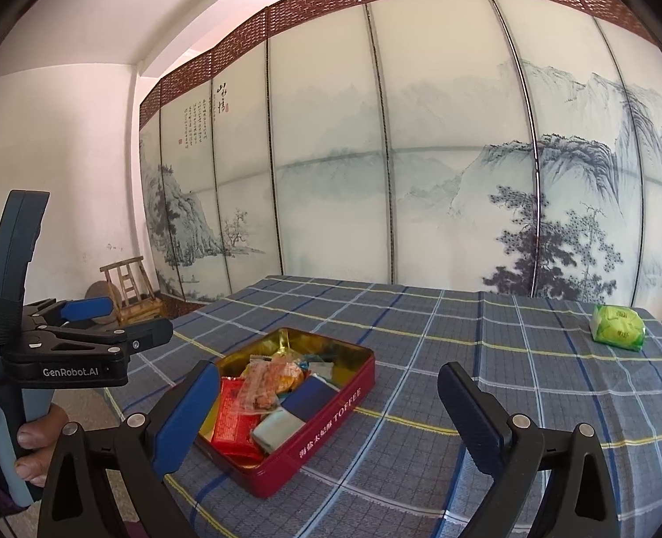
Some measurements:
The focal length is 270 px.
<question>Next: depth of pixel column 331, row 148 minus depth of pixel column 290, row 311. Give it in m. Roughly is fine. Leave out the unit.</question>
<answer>0.3</answer>
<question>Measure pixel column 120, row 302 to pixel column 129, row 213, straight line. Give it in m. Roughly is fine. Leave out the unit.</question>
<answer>1.3</answer>
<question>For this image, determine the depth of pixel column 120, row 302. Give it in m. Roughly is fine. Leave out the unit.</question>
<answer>1.6</answer>
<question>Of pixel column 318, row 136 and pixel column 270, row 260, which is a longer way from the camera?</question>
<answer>pixel column 270, row 260</answer>
